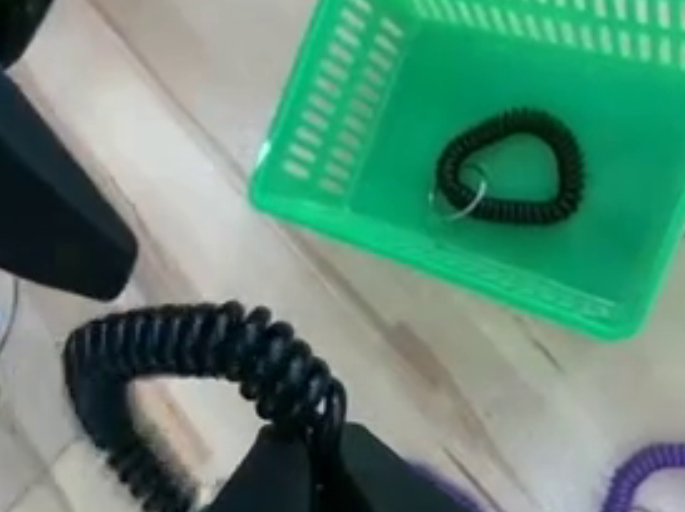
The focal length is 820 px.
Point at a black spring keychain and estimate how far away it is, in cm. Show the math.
Position in the image: (533, 212)
Opposite edges: (437, 166), (583, 166)
Apparent size = 583 - 437 = 146 px
Real size ≈ 5.5 cm
Depth = focal length · real size / apparent size = 820 · 5.5 / 146 = 30.9 cm
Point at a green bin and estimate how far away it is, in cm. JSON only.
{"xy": [465, 31], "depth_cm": 33.7}
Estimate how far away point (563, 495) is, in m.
0.307
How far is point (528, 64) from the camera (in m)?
0.325
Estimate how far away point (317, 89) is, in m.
0.324
